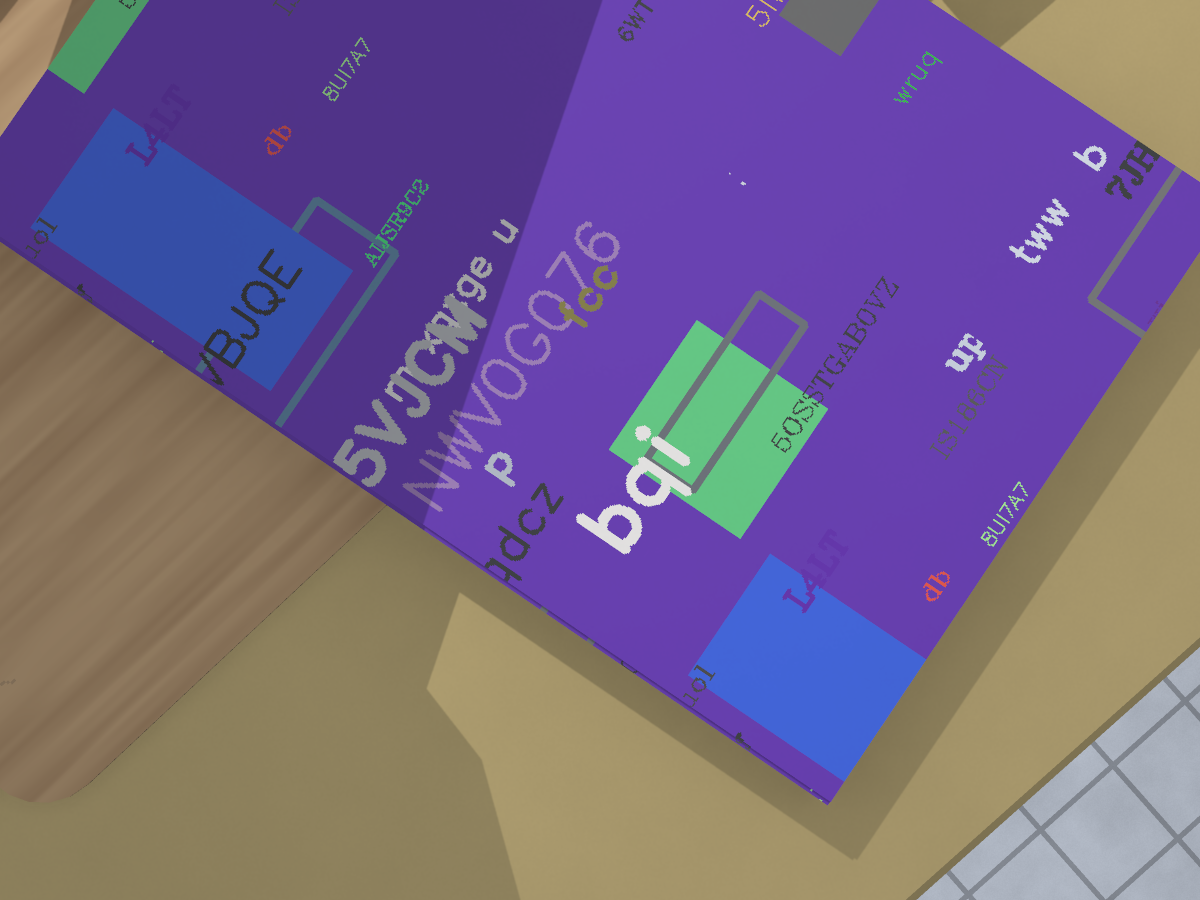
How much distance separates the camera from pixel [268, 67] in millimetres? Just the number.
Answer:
502
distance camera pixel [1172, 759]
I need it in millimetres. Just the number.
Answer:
1406
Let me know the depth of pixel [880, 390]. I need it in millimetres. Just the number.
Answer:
499
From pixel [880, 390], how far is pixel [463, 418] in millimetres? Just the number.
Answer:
90
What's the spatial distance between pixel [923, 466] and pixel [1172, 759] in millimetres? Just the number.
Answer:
968
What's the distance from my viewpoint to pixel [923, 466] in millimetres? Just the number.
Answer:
498
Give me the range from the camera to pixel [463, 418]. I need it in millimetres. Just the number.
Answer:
498
